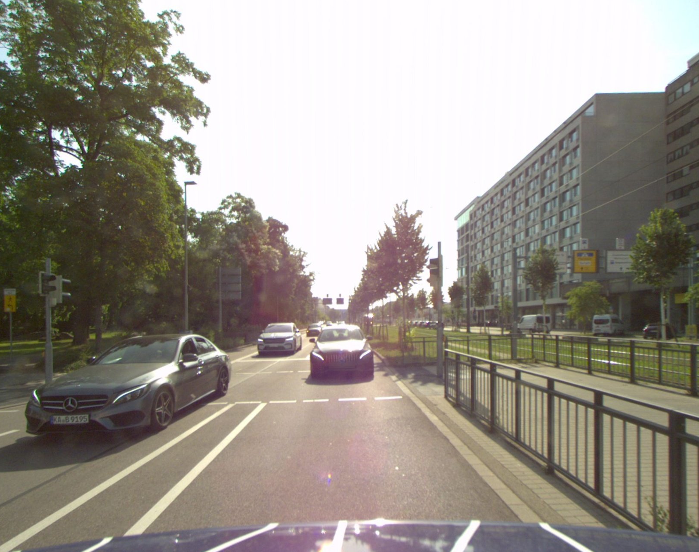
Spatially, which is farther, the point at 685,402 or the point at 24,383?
the point at 24,383

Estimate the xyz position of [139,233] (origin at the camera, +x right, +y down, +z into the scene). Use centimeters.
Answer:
(-889, -173, 1677)

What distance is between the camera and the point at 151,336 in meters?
19.7

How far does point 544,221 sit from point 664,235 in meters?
54.1

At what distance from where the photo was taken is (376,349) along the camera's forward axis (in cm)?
1981

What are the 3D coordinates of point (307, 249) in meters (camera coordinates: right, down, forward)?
(-7.66, -4.45, 71.19)

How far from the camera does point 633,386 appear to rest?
8303 mm

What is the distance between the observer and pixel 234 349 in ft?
79.9

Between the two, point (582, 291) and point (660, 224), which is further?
point (582, 291)

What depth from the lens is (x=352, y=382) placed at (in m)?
10.5

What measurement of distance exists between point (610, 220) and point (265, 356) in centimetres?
5833

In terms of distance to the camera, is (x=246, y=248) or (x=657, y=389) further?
(x=246, y=248)

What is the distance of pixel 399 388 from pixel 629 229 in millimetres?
63331

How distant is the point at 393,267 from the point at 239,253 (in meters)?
14.7

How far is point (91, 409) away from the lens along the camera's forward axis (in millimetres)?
5046

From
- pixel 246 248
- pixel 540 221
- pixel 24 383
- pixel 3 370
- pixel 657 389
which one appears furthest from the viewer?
pixel 540 221

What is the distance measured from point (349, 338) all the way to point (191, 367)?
21.1ft

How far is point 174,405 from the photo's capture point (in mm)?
6113

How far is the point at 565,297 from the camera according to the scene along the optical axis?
186 ft

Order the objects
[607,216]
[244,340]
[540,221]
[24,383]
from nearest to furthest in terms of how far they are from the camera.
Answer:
[24,383], [244,340], [607,216], [540,221]

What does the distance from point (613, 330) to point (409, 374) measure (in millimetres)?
39363

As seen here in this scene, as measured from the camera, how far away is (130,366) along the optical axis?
7357 mm

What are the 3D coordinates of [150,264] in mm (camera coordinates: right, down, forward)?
(-8040, -413, 15815)
